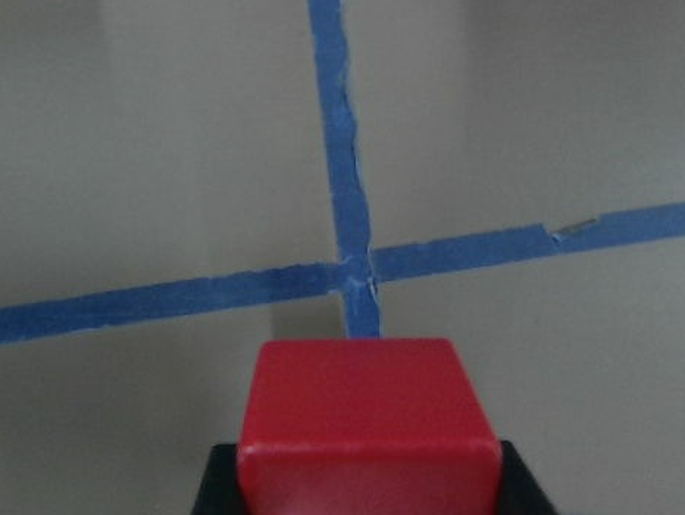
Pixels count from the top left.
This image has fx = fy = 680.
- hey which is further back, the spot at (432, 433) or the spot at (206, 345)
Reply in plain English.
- The more distant is the spot at (206, 345).
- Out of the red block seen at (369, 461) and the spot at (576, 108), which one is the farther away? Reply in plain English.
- The spot at (576, 108) is more distant.
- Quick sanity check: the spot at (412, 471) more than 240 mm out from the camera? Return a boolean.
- False
